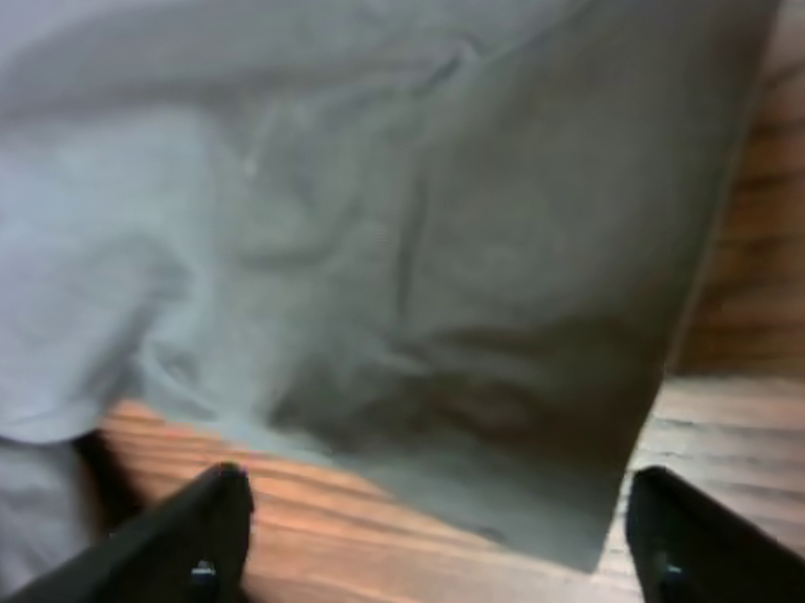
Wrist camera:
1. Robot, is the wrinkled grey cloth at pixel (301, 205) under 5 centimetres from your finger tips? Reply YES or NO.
NO.
